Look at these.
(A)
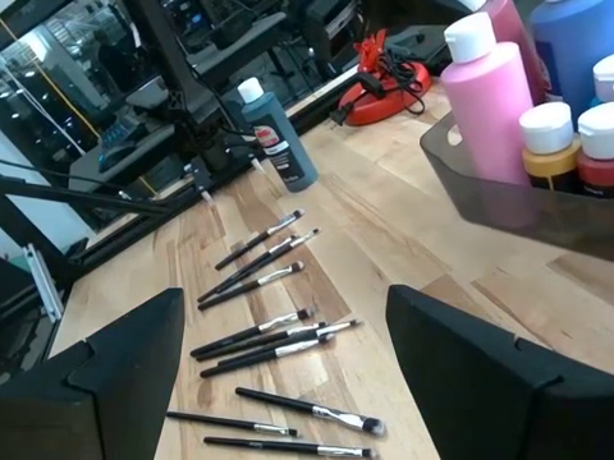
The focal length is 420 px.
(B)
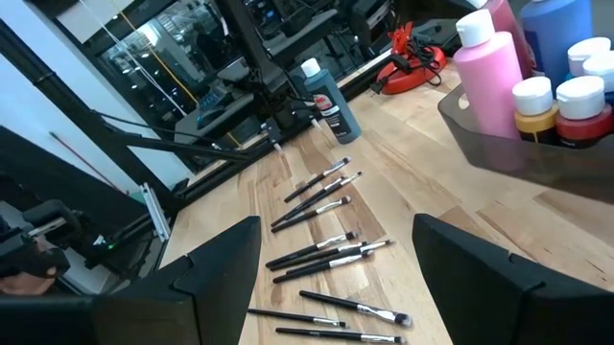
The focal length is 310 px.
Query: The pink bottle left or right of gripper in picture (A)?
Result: Right.
